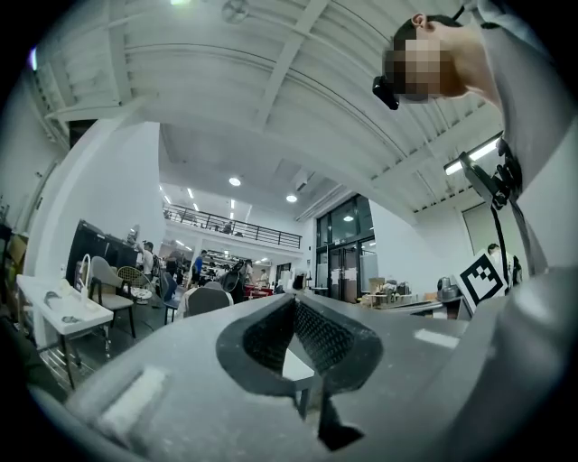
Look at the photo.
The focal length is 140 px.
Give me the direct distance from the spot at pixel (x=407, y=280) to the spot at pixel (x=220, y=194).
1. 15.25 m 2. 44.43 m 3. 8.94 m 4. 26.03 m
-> 3. 8.94 m
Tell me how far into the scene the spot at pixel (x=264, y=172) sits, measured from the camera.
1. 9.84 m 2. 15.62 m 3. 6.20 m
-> 3. 6.20 m
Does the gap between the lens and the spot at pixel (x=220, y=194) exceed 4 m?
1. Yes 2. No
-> 1. Yes
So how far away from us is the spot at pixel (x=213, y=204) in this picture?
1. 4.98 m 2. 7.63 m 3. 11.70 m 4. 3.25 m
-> 2. 7.63 m
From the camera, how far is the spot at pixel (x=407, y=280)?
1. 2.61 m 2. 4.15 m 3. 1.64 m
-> 1. 2.61 m
